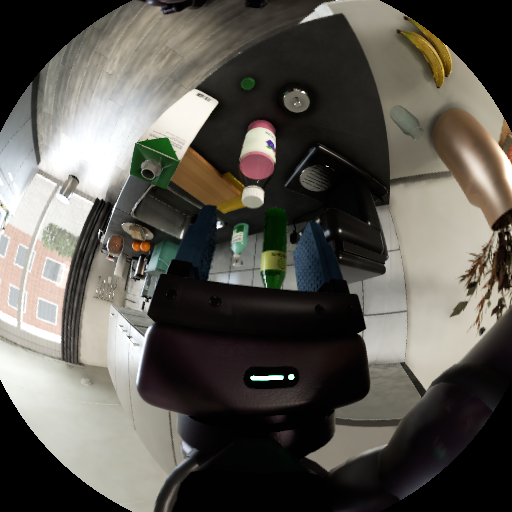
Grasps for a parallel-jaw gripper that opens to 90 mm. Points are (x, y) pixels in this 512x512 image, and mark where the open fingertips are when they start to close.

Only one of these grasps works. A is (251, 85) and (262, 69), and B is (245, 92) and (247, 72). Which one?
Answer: B

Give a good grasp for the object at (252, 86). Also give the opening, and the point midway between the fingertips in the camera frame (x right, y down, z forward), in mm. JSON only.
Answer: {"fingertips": [[236, 77], [259, 88]], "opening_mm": 50, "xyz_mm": [-15, -331, 207]}

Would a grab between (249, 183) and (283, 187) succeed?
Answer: No

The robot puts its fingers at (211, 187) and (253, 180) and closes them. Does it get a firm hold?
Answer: No

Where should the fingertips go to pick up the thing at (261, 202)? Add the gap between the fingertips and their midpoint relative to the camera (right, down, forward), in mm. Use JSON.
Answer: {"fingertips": [[236, 185], [270, 189]], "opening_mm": 53, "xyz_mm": [-4, -107, 254]}

